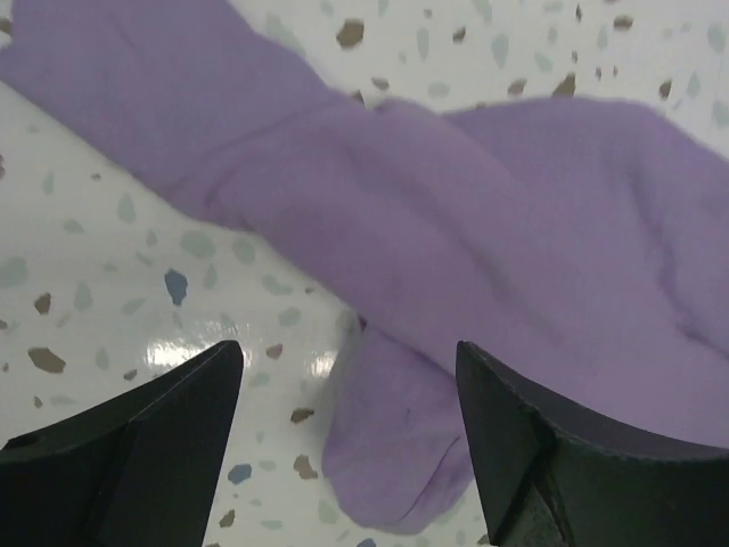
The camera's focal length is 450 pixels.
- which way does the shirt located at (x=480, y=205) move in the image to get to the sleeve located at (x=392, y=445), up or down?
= down
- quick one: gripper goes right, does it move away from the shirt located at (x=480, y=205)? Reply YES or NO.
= NO
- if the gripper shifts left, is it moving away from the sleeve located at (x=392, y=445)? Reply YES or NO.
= YES
